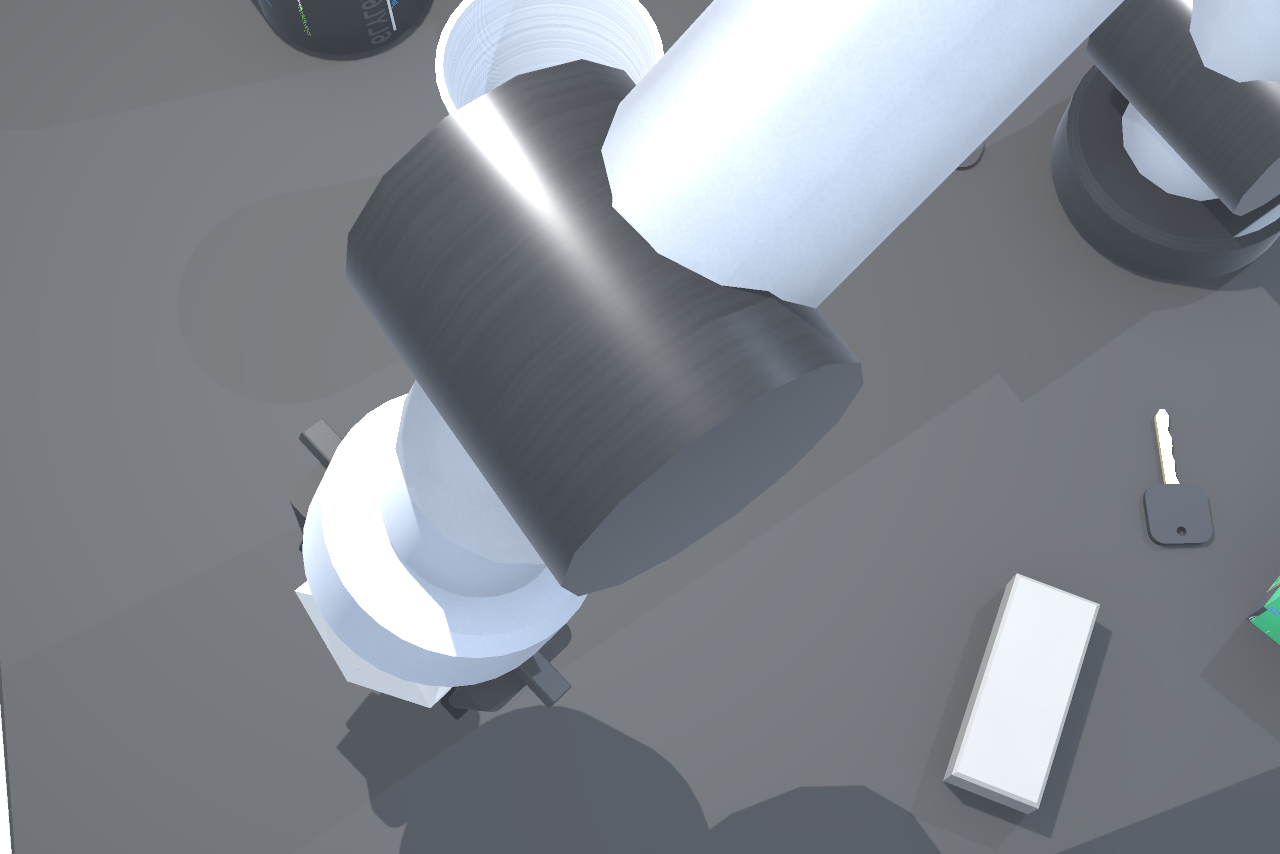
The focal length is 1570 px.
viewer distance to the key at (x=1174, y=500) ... 651 millimetres
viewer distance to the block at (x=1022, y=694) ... 606 millimetres
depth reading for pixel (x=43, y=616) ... 635 millimetres
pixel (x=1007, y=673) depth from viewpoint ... 609 millimetres
